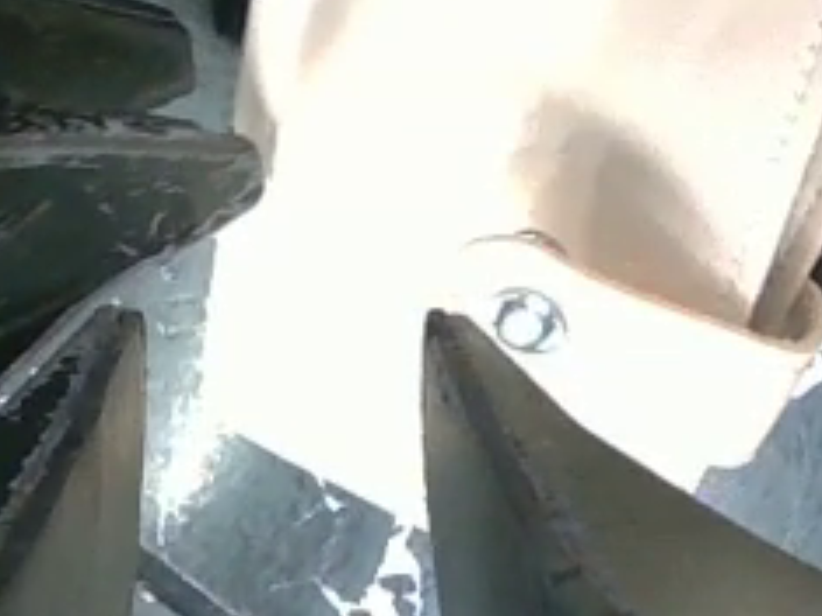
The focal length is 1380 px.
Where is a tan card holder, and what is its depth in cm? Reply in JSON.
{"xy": [557, 99], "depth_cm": 15.9}
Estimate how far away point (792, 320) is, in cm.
16.4
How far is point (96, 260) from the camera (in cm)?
17.7
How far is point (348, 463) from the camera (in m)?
0.21
